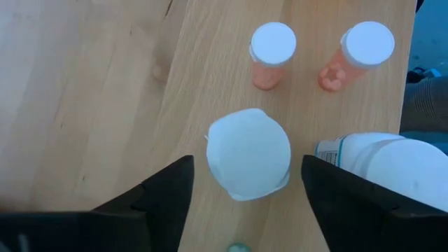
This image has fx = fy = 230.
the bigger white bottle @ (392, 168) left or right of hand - right
